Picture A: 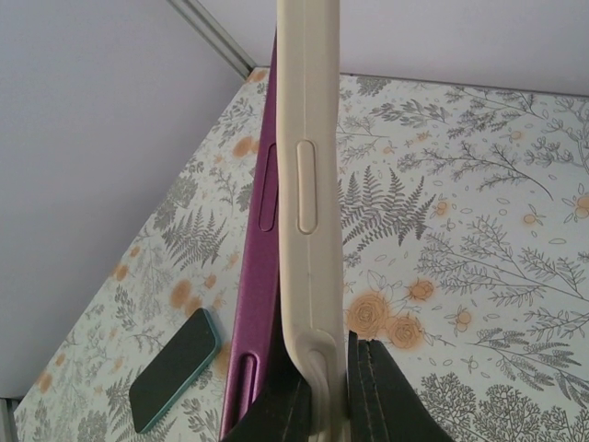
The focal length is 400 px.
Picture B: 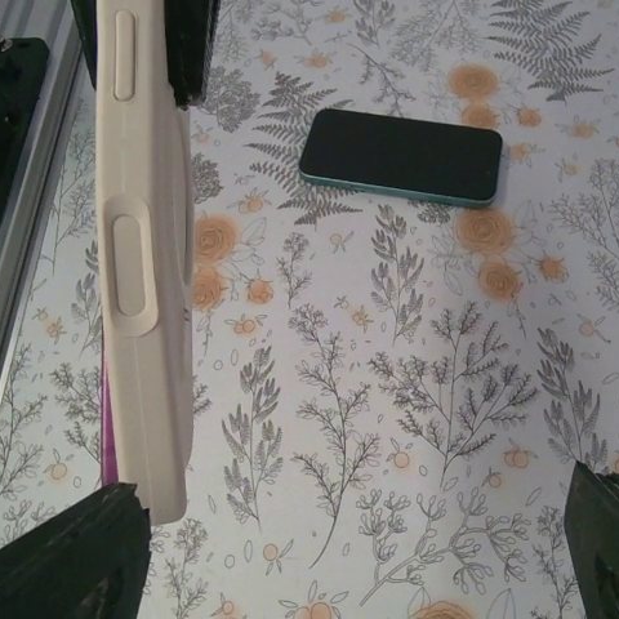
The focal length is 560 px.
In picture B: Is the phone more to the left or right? right
